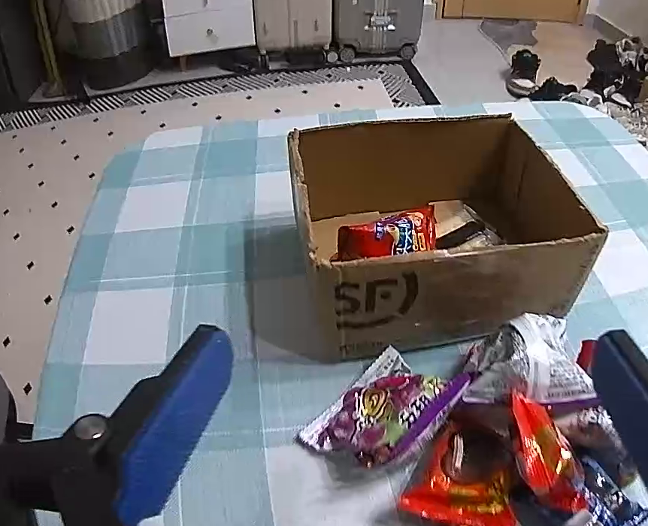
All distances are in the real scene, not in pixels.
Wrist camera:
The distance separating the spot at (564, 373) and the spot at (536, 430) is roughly 0.047 m.
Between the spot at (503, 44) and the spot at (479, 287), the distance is 1.979 m.
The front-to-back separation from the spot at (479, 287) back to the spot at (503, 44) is 1.544 m.
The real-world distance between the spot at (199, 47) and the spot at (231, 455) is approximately 1.716 m.
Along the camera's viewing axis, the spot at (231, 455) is 0.306 m out.
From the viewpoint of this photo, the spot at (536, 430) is 0.233 m away.
